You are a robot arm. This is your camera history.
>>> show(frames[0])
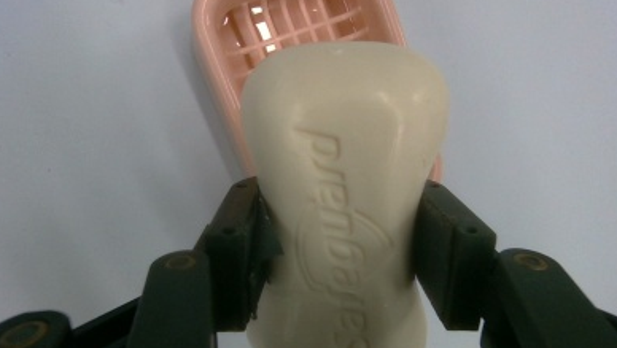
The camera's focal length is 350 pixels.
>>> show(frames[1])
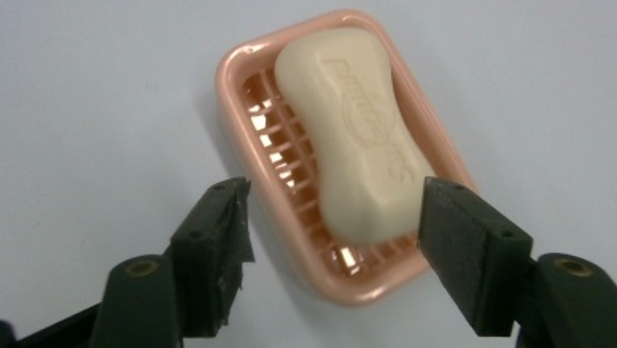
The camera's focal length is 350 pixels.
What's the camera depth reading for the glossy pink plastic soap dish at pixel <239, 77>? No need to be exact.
Along the camera's viewing axis, the glossy pink plastic soap dish at pixel <239, 77> is 154 millimeters out.
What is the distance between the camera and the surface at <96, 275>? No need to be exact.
From the lens, the surface at <96, 275> is about 150 millimeters away.
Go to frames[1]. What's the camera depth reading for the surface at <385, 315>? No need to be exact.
The camera sees the surface at <385, 315> at a depth of 166 millimeters.
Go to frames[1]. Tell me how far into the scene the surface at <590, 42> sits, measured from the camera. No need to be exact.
Along the camera's viewing axis, the surface at <590, 42> is 222 millimeters out.
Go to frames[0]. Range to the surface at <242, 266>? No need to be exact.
The surface at <242, 266> lies at roughly 70 millimeters from the camera.
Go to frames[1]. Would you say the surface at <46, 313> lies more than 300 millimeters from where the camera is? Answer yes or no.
No.
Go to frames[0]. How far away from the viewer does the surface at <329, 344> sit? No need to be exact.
Along the camera's viewing axis, the surface at <329, 344> is 83 millimeters out.
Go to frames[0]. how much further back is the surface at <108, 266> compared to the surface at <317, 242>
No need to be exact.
The surface at <108, 266> sits deeper in the scene than the surface at <317, 242>, by 79 millimeters.
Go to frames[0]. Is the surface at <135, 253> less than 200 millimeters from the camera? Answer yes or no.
Yes.
